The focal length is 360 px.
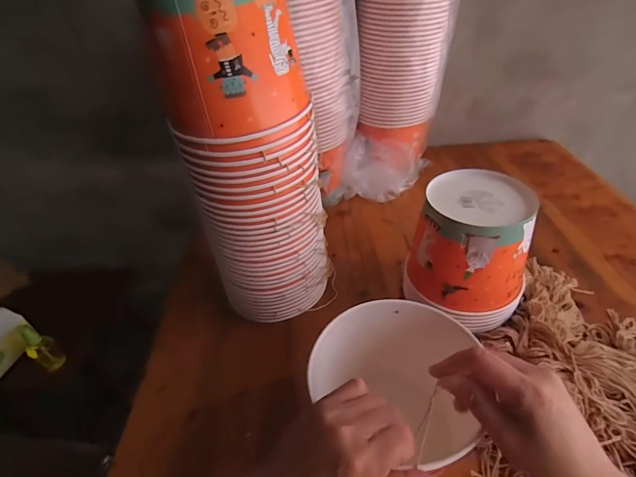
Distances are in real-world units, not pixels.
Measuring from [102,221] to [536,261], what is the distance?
43.01 inches

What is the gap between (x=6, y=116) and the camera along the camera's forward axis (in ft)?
2.998

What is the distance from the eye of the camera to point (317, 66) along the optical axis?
1.839 feet

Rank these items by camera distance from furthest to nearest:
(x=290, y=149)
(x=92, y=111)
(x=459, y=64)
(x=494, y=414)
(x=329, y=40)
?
1. (x=92, y=111)
2. (x=459, y=64)
3. (x=329, y=40)
4. (x=290, y=149)
5. (x=494, y=414)

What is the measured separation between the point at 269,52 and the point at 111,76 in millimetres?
964

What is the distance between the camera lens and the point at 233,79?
0.330m

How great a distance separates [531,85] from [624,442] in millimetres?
740

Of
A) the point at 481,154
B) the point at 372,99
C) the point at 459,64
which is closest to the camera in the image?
the point at 372,99

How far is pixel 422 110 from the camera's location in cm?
70.6

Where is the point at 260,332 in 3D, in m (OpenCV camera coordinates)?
(-0.082, 0.135, 0.522)

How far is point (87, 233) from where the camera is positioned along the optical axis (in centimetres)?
102.5

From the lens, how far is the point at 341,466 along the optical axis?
0.802ft

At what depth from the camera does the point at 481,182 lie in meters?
0.488

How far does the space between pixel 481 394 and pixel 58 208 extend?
1.104 meters

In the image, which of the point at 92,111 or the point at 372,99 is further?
the point at 92,111

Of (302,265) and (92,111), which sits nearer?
(302,265)

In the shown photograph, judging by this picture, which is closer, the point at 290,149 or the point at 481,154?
the point at 290,149

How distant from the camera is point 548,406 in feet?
0.807

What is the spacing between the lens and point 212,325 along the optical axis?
19.61 inches

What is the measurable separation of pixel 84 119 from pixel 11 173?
0.784 feet

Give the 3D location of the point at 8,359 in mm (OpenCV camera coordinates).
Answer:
(-620, 243, 728)

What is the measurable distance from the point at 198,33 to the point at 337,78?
1.049ft

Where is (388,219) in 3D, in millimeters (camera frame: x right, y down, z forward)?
(140, -38, 729)
